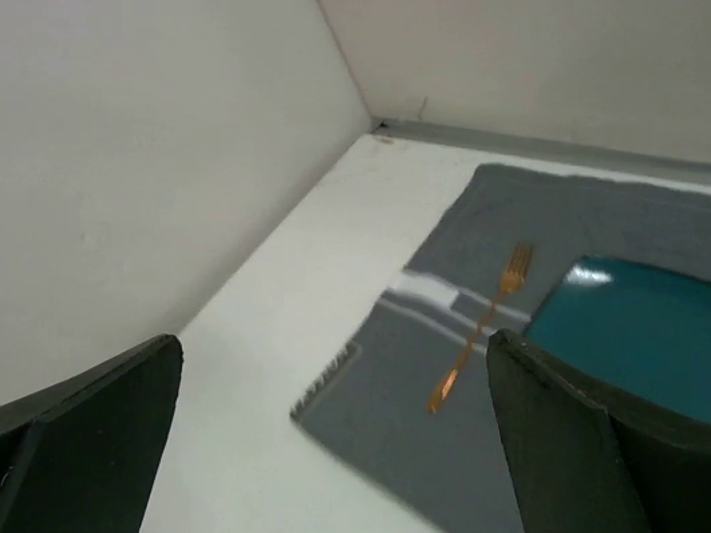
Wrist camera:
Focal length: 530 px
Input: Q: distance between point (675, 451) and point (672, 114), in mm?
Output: About 615 millimetres, straight-line.
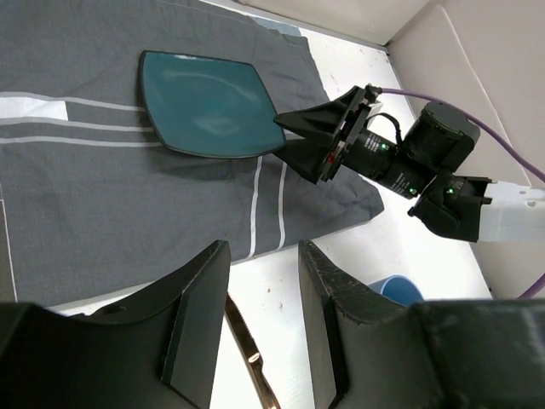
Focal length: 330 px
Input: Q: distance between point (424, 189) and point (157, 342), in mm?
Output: About 415 millimetres, straight-line.
